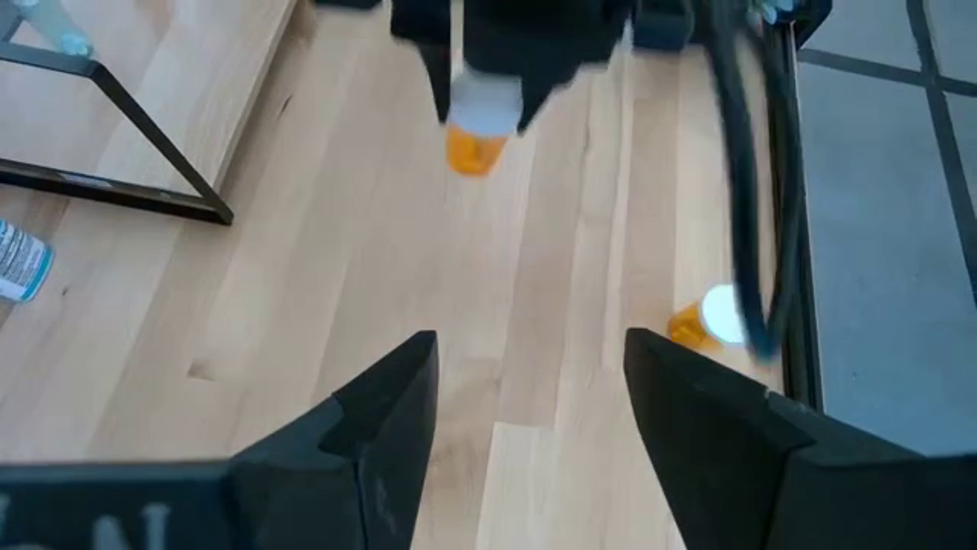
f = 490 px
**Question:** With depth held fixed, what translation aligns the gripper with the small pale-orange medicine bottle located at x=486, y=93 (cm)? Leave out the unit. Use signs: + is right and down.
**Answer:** [-1.3, -5.2]

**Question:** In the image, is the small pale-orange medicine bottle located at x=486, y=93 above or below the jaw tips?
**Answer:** above

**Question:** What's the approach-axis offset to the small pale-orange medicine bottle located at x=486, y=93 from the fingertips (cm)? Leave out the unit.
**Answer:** 21.1

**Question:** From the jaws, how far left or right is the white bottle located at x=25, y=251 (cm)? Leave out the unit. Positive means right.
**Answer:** -35.5

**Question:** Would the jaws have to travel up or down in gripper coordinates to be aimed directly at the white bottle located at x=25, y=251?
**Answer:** down

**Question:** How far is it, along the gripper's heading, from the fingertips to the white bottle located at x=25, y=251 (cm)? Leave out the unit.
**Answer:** 24.4

